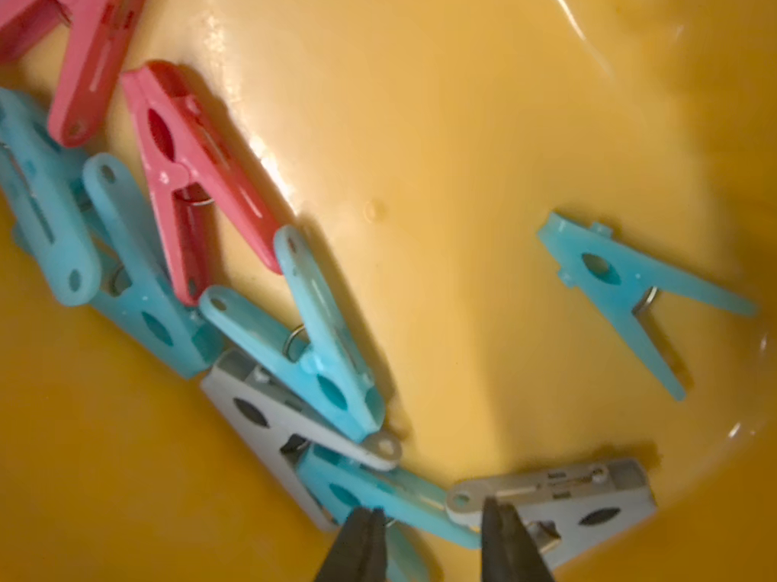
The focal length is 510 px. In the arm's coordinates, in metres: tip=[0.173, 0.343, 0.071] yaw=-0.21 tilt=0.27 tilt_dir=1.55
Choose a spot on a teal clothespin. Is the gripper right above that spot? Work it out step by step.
Teal clothespin: pixel (610, 270)
Spot straight below the gripper: (448, 391)
Error right in the picture ≈ 0.041 m
Error up in the picture ≈ 0.036 m
Picture right, in the arm's axes = (cos(yaw), sin(yaw)) = (cos(-0.21), sin(-0.21)) = (0.978, -0.208)
Picture up, in the arm's axes = (-sin(yaw), cos(yaw)) = (0.208, 0.978)
Move = error right * picture right + error up * picture up = 0.041 * (0.978, -0.208) + 0.036 * (0.208, 0.978) = (0.048, 0.027) m
New position = tip + move = (0.173, 0.343) + (0.048, 0.027) = (0.221, 0.370) m
Length of the move = sqrt(0.048^2 + 0.027^2) = 0.055 m
Lined up (within 0.02 m)? 0.055 >= 0.02, so no
